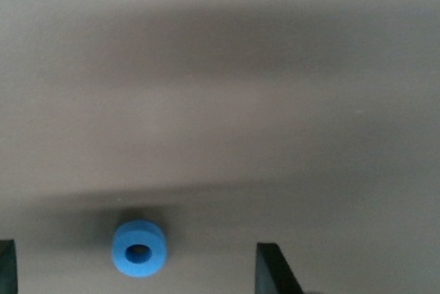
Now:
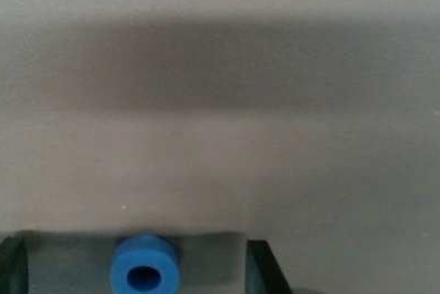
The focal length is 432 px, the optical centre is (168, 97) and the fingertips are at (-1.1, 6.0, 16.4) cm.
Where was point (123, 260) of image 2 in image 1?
[121, 239]
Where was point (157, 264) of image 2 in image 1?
[149, 243]
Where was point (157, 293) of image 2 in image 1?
[149, 264]
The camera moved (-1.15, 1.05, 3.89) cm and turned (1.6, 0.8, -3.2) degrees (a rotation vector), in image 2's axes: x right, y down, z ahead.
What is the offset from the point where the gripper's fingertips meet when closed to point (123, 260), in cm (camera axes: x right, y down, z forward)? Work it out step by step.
Same point in image 1: (121, 239)
Lens distortion: small
With the camera's turn undone = (121, 239) rotated by (-1.6, -0.8, 3.2) degrees = (106, 250)
Disparity in x = 106 - 123 = -17 px
Pixels from centre = 106 - 168 = -62 px
Depth = (focal length × move right - pixels from centre × move ahead) / disparity = (432 × (-1.15) - (-62) × 3.89) / (-17) = (-496.8 - (-241.18)) / (-17) = -255.62 / (-17) = 15.0 cm
Right of the camera = (x - centre x) × depth / focal length = (123 - 168) × 15.0 / 432 = -1.6 cm
Down from the camera = (y - centre y) × depth / focal length = (260 - 97) × 15.0 / 432 = 5.7 cm
From the fingertips = (right, down, depth) - fingertips = (-1.6, 5.7, 15.0) - (-1.1, 6.0, 16.4) = (-0.5, -0.3, -1.4) cm
If I closed now, would that point be between the fingertips? yes
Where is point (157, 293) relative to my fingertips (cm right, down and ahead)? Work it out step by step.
Same point in image 1: (149, 264)
Lens distortion: small
With the camera's turn undone = (149, 264) rotated by (-1.6, -0.8, 3.2) degrees = (133, 277)
Disparity in x = 133 - 157 = -24 px
Pixels from centre = 133 - 168 = -35 px
Depth = (focal length × move right - pixels from centre × move ahead) / disparity = (432 × (-1.15) - (-35) × 3.89) / (-24) = (-496.8 - (-136.15)) / (-24) = -360.65 / (-24) = 15.0 cm
Right of the camera = (x - centre x) × depth / focal length = (157 - 168) × 15.0 / 432 = -0.4 cm
Down from the camera = (y - centre y) × depth / focal length = (293 - 97) × 15.0 / 432 = 6.8 cm
From the fingertips = (right, down, depth) - fingertips = (-0.4, 6.8, 15.0) - (-1.1, 6.0, 16.4) = (0.7, 0.8, -1.4) cm
If I closed now, would that point be between the fingertips? yes
